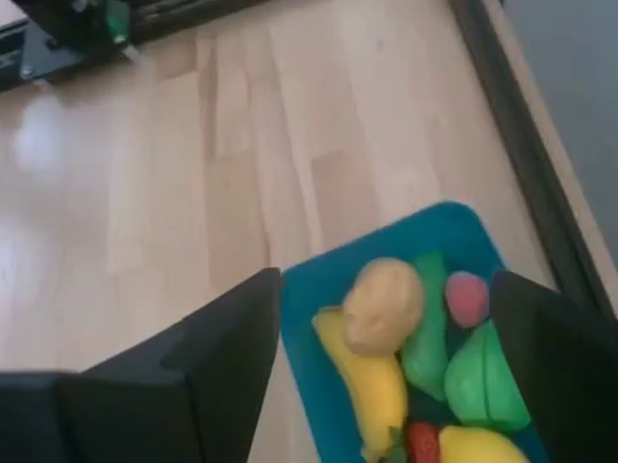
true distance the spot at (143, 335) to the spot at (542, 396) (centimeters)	31.1
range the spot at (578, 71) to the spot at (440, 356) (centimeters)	132.7
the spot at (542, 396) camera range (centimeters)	8.2
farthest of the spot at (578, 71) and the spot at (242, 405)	spot at (578, 71)
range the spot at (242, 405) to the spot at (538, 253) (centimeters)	24.4
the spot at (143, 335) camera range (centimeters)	33.5
